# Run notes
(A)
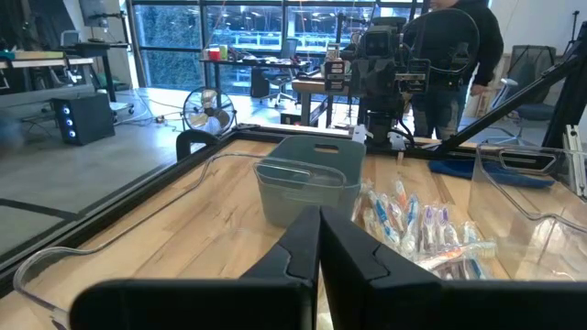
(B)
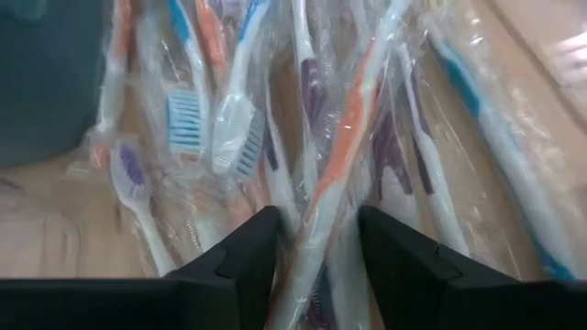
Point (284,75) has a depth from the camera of 0.13 meters.
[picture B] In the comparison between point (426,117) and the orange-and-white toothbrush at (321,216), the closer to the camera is the orange-and-white toothbrush at (321,216).
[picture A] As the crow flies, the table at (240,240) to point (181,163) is 0.27 meters.
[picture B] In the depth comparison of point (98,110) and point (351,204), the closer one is point (351,204).
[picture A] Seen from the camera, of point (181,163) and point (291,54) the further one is point (291,54).
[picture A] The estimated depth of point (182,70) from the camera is 4.83 meters.
